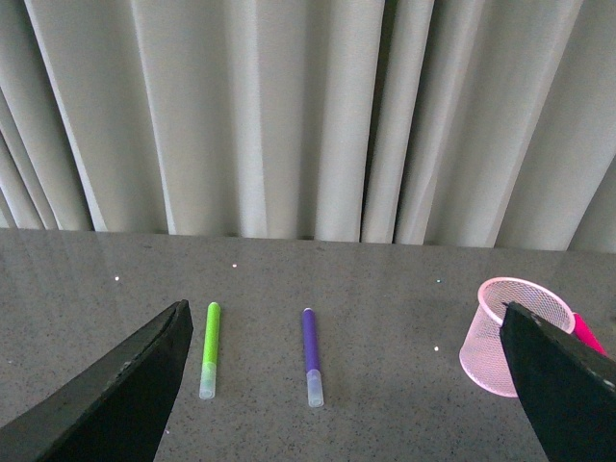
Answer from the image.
(1) What movement along the gripper's own three axes takes its tips to the purple pen?
Solution: left 2 mm, then down 267 mm, then forward 216 mm
(2) What movement along the gripper's own three axes takes its tips to the green marker?
Solution: left 120 mm, then down 259 mm, then forward 239 mm
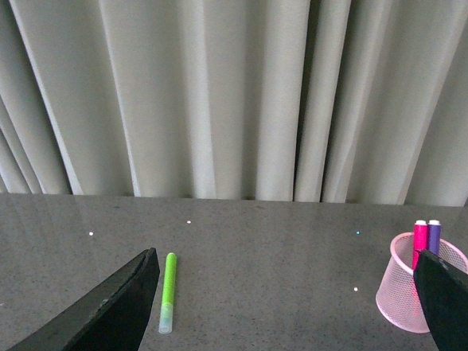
(3) What movement along the gripper's own three axes takes its tips to the green marker?
Solution: left 127 mm, then down 260 mm, then forward 241 mm
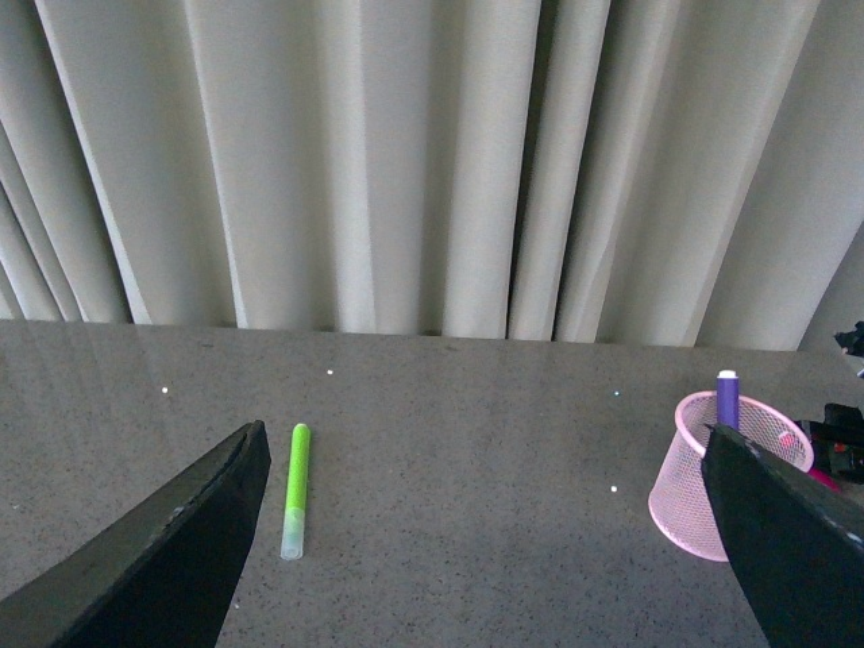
(4) What movement along the gripper's own three axes takes its tips to the green marker?
Solution: left 120 mm, then down 256 mm, then forward 256 mm
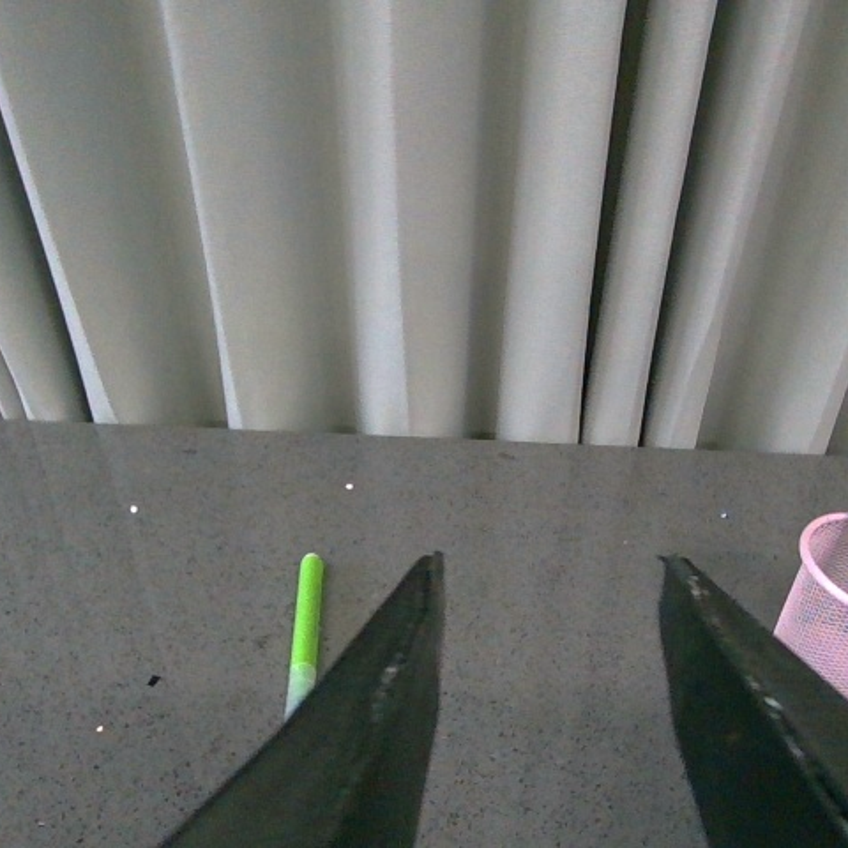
(5) What movement along the gripper's own three axes takes its tips to the green marker?
Solution: left 119 mm, then down 253 mm, then forward 253 mm
